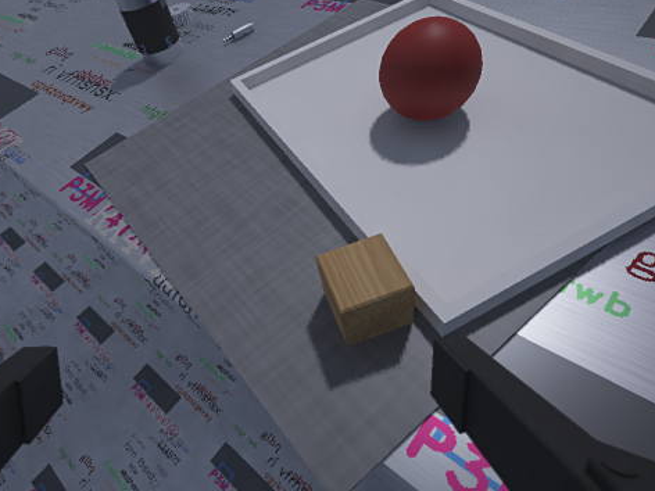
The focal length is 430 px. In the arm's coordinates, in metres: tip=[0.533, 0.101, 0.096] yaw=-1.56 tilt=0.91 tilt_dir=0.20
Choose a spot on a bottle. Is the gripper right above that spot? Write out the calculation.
Bottle: pixel (150, 27)
Spot straight below the gripper: (301, 451)
Gap right in the picture ~ -0.126 m
Gap up in the picture ~ 0.416 m
Picture right, in the arm's axes = (cos(yaw), sin(yaw)) = (cos(-1.56), sin(-1.56)) = (0.011, -1.000)
Picture up, in the arm's axes = (-sin(yaw), cos(yaw)) = (1.000, 0.011)
Move = gap right * picture right + gap up * picture up = -0.126 * (0.011, -1.000) + 0.416 * (1.000, 0.011) = (0.415, 0.131) m
Target = tip + move = (0.533, 0.101) + (0.415, 0.131) = (0.948, 0.232) m
Distance to move = sqrt(0.415**2 + 0.131**2) = 0.435 m
Lined up (within 0.02 m)? 0.435 >= 0.02, so no
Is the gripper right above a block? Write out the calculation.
Block: pixel (367, 289)
Spot straight below the gripper: (301, 451)
Gap right in the picture ~ 0.042 m
Gap up in the picture ~ 0.059 m
Picture right, in the arm's axes = (cos(yaw), sin(yaw)) = (cos(-1.56), sin(-1.56)) = (0.011, -1.000)
Picture up, in the arm's axes = (-sin(yaw), cos(yaw)) = (1.000, 0.011)
Move = gap right * picture right + gap up * picture up = 0.042 * (0.011, -1.000) + 0.059 * (1.000, 0.011) = (0.059, -0.041) m
Target = tip + move = (0.533, 0.101) + (0.059, -0.041) = (0.592, 0.060) m
Distance to move = sqrt(0.059**2 + (-0.041)**2) = 0.072 m
Lined up (within 0.02 m)? 0.072 >= 0.02, so no
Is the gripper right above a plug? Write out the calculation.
Plug: pixel (239, 32)
Spot straight below the gripper: (301, 451)
Gap right in the picture ~ -0.039 m
Gap up in the picture ~ 0.434 m
Picture right, in the arm's axes = (cos(yaw), sin(yaw)) = (cos(-1.56), sin(-1.56)) = (0.011, -1.000)
Picture up, in the arm's axes = (-sin(yaw), cos(yaw)) = (1.000, 0.011)
Move = gap right * picture right + gap up * picture up = -0.039 * (0.011, -1.000) + 0.434 * (1.000, 0.011) = (0.434, 0.044) m
Target = tip + move = (0.533, 0.101) + (0.434, 0.044) = (0.967, 0.145) m
Distance to move = sqrt(0.434**2 + 0.044**2) = 0.436 m
Lined up (within 0.02 m)? 0.436 >= 0.02, so no
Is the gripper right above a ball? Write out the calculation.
Ball: pixel (430, 68)
Spot straight below the gripper: (301, 451)
Gap right in the picture ~ 0.105 m
Gap up in the picture ~ 0.199 m
Picture right, in the arm's axes = (cos(yaw), sin(yaw)) = (cos(-1.56), sin(-1.56)) = (0.011, -1.000)
Picture up, in the arm's axes = (-sin(yaw), cos(yaw)) = (1.000, 0.011)
Move = gap right * picture right + gap up * picture up = 0.105 * (0.011, -1.000) + 0.199 * (1.000, 0.011) = (0.200, -0.103) m
Target = tip + move = (0.533, 0.101) + (0.200, -0.103) = (0.733, -0.002) m
Distance to move = sqrt(0.200**2 + (-0.103)**2) = 0.225 m
Lined up (within 0.02 m)? 0.225 >= 0.02, so no
